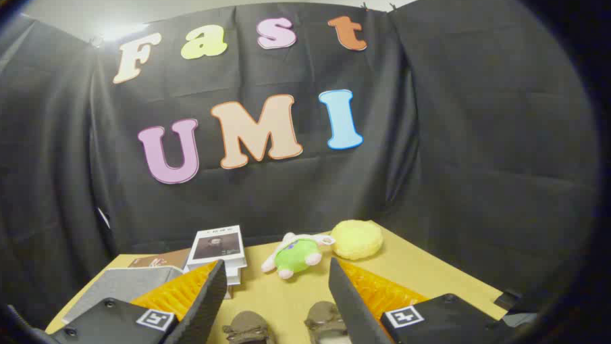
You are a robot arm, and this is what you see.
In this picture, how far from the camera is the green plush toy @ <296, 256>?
Roughly 583 millimeters
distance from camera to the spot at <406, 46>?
Roughly 948 millimeters
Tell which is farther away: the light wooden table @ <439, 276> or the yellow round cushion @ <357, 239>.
The yellow round cushion
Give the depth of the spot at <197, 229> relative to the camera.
Roughly 952 millimeters
